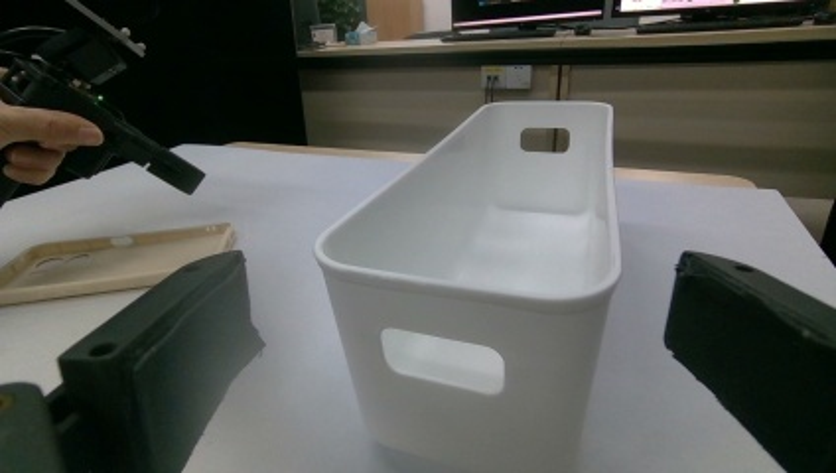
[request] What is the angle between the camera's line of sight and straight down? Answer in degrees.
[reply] 61
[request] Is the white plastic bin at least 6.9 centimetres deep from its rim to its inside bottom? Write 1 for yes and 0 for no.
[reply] 1
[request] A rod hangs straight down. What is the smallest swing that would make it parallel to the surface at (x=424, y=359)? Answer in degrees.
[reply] 88
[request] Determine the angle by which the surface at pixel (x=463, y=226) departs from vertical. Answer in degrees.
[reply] 2
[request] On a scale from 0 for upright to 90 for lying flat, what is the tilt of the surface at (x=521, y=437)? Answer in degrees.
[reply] 3
